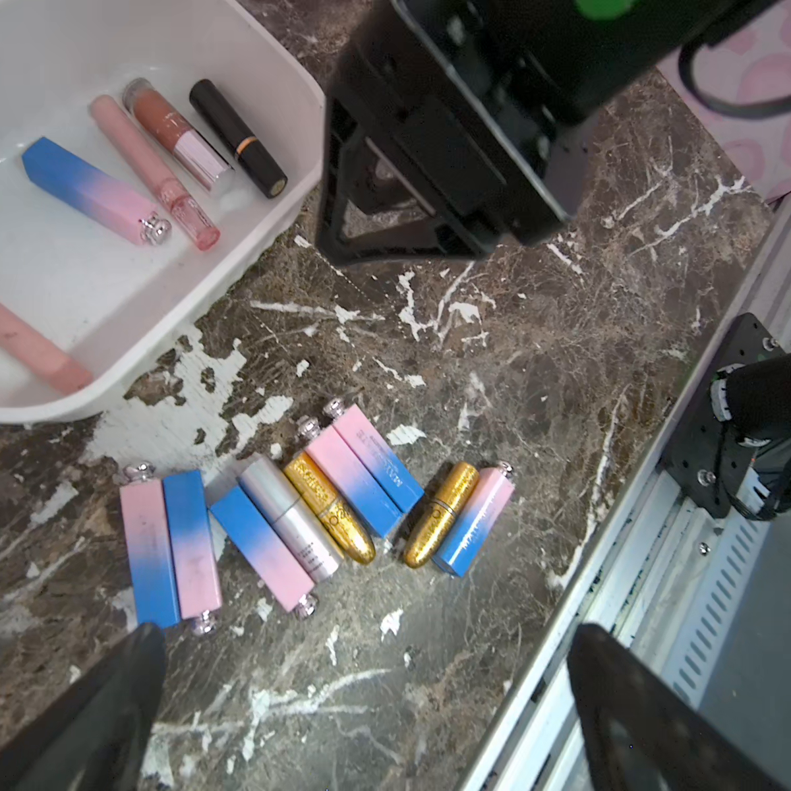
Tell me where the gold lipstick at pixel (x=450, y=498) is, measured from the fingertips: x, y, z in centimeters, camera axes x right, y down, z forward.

(5.4, 1.3, 19.2)

